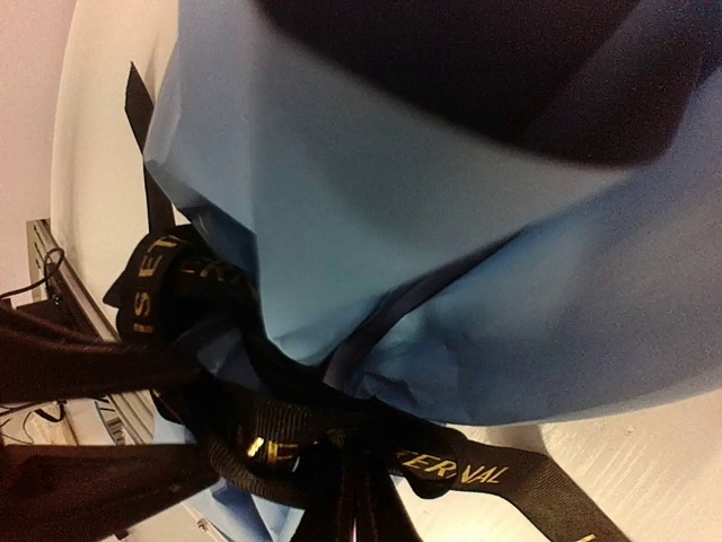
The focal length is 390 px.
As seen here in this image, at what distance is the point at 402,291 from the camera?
0.294 feet

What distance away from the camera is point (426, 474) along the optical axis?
0.297 feet

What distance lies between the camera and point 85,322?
0.334m

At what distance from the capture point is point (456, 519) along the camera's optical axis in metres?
0.135

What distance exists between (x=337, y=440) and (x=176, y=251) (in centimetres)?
6.6

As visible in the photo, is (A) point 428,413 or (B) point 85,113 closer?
(A) point 428,413

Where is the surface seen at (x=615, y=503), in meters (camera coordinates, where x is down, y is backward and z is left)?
(0.079, -0.096, -0.090)

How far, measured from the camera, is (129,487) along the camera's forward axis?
0.212ft

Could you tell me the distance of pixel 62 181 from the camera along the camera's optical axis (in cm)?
37.2

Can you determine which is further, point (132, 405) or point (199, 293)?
point (132, 405)

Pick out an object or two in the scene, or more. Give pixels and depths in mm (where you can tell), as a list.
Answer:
- ribbon (521, 475): 107 mm
- paper (451, 260)

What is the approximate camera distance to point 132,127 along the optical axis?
23.0cm

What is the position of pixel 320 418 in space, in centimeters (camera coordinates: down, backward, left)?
(3.3, -8.4, 0.7)

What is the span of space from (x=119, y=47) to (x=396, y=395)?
1.079 ft

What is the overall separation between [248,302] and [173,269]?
23 mm

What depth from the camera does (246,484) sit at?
84 millimetres

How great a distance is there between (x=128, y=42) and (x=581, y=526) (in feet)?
1.280

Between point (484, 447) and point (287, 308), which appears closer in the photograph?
point (287, 308)
